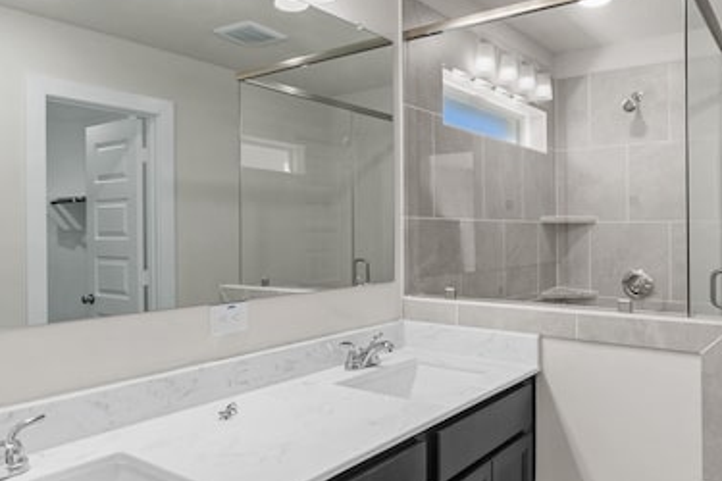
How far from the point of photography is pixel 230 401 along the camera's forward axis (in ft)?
5.49

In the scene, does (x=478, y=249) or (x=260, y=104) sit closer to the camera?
(x=260, y=104)

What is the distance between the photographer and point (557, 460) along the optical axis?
193 centimetres

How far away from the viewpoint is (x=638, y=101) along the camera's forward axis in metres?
3.15

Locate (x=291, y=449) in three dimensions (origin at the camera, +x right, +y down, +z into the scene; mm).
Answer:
(-145, 451, 1285)

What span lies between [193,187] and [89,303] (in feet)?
1.35

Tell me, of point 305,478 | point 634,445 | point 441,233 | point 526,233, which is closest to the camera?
point 305,478

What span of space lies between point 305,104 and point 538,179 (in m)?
1.66

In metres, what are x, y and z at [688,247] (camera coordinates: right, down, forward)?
(1.12, 0.02, 1.91)

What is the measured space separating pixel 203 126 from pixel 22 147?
49 cm

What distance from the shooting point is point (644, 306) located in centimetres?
186

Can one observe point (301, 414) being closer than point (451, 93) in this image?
Yes

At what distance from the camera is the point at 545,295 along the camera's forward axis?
8.32ft

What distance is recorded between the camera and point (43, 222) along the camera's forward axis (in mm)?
1361

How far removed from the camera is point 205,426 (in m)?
1.47

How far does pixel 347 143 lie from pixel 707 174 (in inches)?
55.5

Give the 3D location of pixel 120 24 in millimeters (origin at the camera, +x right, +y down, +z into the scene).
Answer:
(-588, -535, 1513)

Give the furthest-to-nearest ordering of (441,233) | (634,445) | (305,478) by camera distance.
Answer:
1. (441,233)
2. (634,445)
3. (305,478)

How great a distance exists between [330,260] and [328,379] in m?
0.44

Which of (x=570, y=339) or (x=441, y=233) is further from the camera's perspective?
(x=441, y=233)

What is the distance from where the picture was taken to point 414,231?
7.98 feet

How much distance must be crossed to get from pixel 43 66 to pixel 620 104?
2880mm

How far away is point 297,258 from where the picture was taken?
1984 mm
